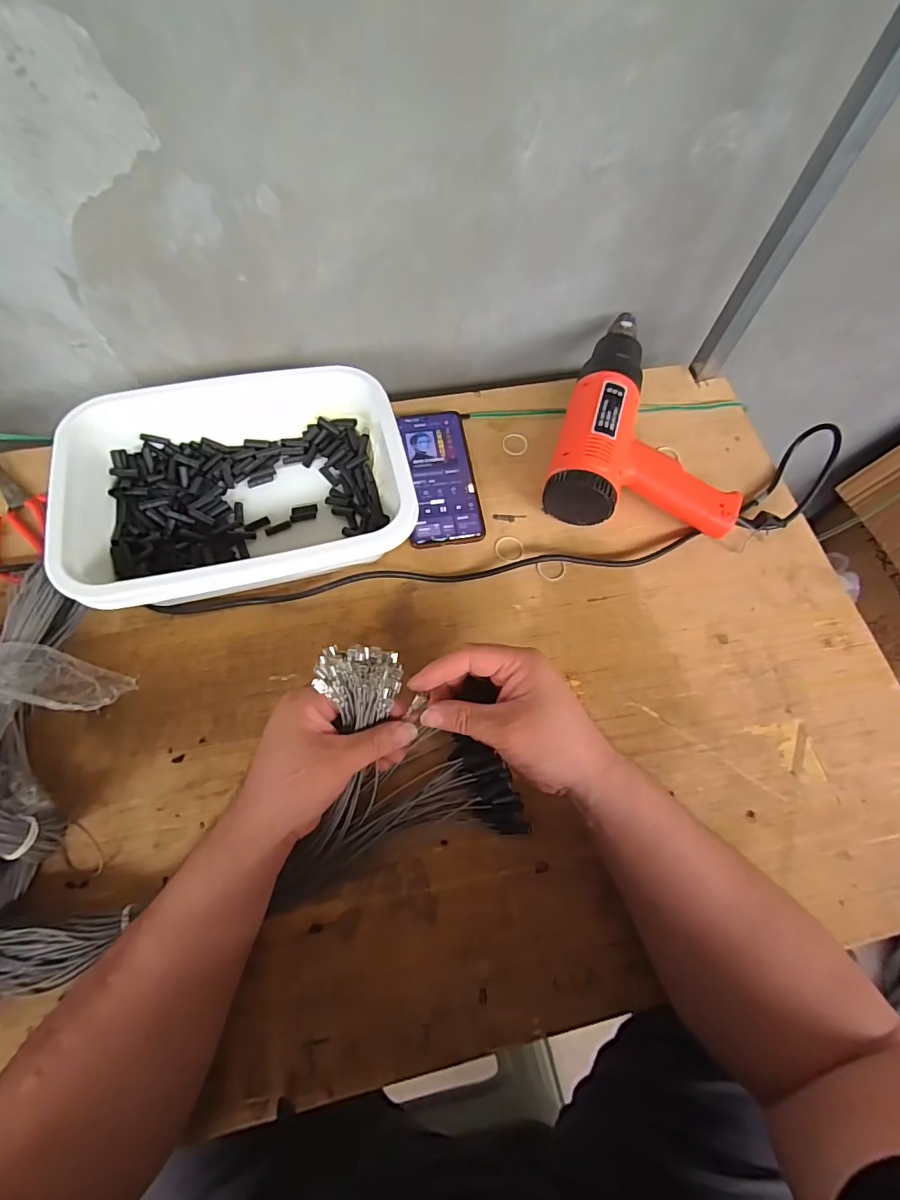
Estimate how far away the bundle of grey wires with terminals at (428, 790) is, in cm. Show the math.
Edge pixels: (331, 646), (330, 886)
Physical span parallel to the image plane ≈ 17.9 cm
Apparent span = sqrt((331 - 330)^2 + (886 - 646)^2) = 240 px
Focal length ≈ 510 px
Depth = focal length * physical span / apparent span = 510 * 17.9 / 240 = 38.0 cm
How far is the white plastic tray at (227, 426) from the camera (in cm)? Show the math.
Edge pixels: (46, 517), (408, 463)
Physical span parallel to the image plane ≈ 34.6 cm
Apparent span = sqrt((408 - 46)^2 + (517 - 463)^2) = 366 px
Depth = focal length * physical span / apparent span = 510 * 34.6 / 366 = 48.2 cm
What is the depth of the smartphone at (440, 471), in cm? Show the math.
Edge pixels: (434, 413), (449, 544)
Physical span parallel to the image plane ≈ 14.0 cm
Apparent span = sqrt((449 - 434)^2 + (544 - 413)^2) = 132 px
Depth = focal length * physical span / apparent span = 510 * 14.0 / 132 = 54.1 cm
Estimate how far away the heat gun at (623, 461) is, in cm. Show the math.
Edge pixels: (621, 314), (721, 538)
Physical span parallel to the image plane ≈ 26.1 cm
Apparent span = sqrt((721 - 621)^2 + (538 - 314)^2) = 245 px
Depth = focal length * physical span / apparent span = 510 * 26.1 / 245 = 54.3 cm
